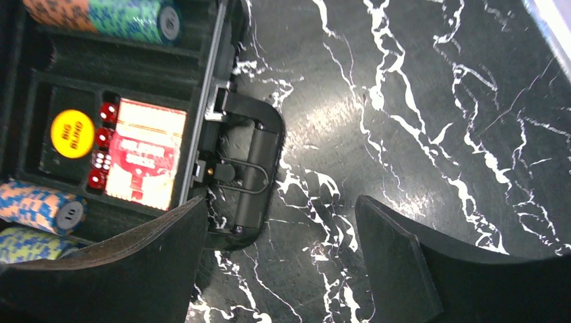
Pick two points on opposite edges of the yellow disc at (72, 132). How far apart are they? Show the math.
True size ≈ 4.5 cm
Opposite edges: (72, 110), (72, 158)
Size in pixels = 158 - 110 = 48 px
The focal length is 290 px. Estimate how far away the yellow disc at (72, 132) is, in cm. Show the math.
Depth = focal length * true size / size in pixels = 290 * 4.5 / 48 = 27.2 cm
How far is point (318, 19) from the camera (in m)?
0.251
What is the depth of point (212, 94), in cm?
22.5
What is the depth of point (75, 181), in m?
0.276
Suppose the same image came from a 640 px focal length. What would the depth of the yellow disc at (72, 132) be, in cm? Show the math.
Depth = focal length * true size / size in pixels = 640 * 4.5 / 48 = 60.0 cm
